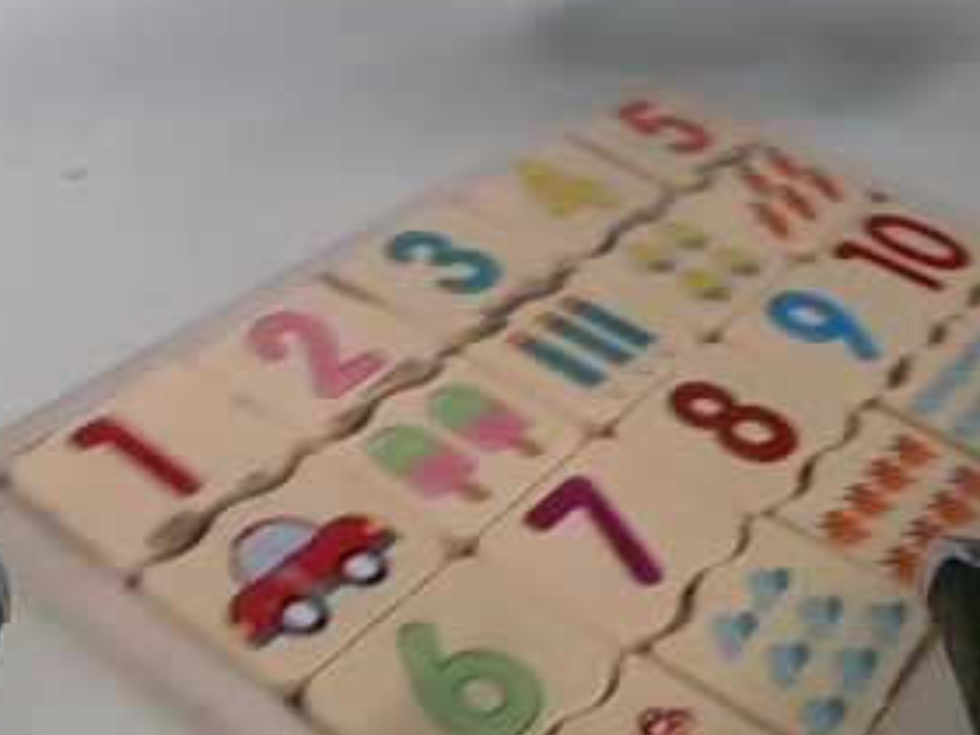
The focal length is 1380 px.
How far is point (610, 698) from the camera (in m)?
0.18
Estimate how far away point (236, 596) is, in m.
0.18
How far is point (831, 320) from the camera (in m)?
0.25
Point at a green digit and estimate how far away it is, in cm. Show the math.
Pixel: (491, 726)
Endpoints: (402, 667), (537, 716)
Span in pixels = sqrt((537 - 402)**2 + (716 - 667)**2) = 144 px
Real span ~ 1.8 cm
Distance = focal length * real span / span in pixels = 1380 * 1.8 / 144 = 17.2 cm
